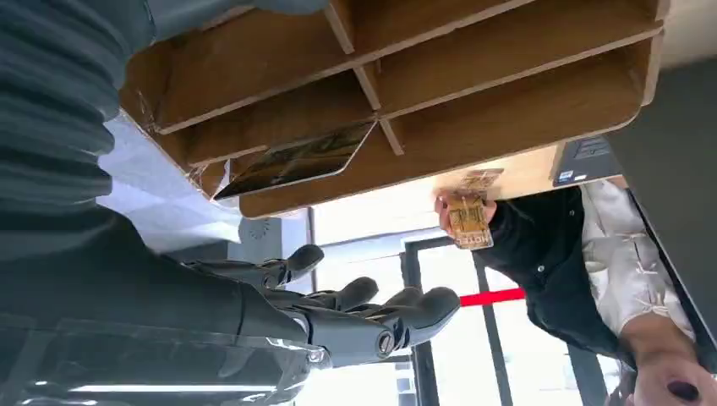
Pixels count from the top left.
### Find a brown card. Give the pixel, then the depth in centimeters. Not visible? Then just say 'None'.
(469, 226), 53 centimeters

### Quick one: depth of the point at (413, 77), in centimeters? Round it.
Depth: 15 centimeters.

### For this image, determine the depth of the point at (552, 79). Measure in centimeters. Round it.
The depth is 15 centimeters.

